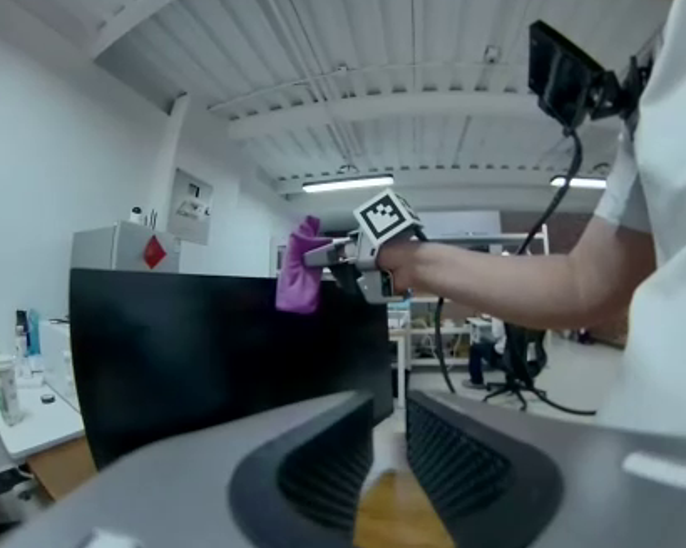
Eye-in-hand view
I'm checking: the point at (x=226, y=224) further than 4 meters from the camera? no
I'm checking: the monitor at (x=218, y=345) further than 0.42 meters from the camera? no
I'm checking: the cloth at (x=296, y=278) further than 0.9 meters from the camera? no
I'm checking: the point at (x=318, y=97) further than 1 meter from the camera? yes
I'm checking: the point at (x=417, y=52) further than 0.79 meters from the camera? yes
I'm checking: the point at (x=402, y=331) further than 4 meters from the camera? no
